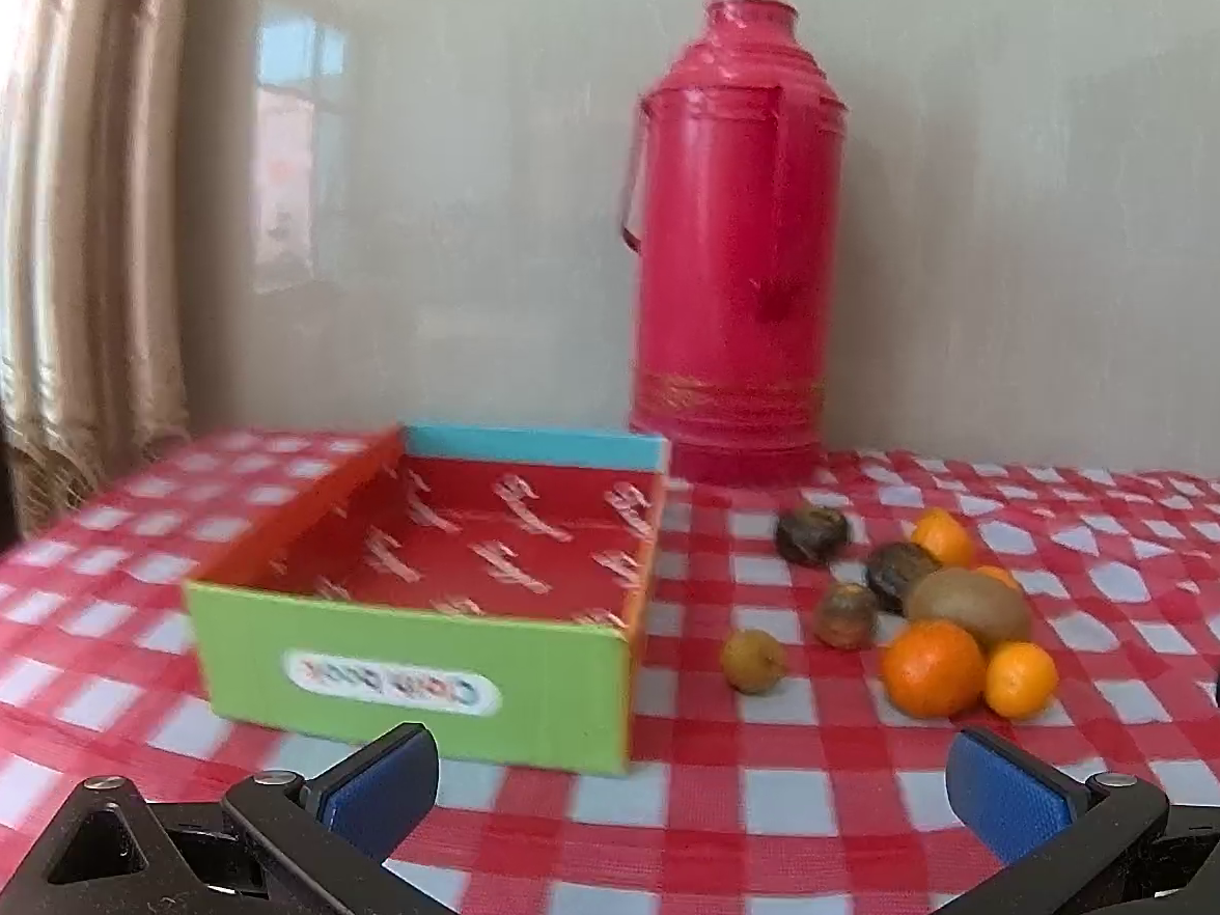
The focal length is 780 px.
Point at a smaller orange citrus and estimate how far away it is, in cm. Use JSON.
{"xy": [1020, 682], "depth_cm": 28.8}
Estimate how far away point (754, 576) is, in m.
0.422
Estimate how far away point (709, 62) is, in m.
0.456
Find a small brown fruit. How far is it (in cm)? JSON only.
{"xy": [749, 659], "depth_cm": 30.3}
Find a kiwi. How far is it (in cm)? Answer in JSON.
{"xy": [986, 607], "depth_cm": 31.3}
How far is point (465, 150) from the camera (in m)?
0.602
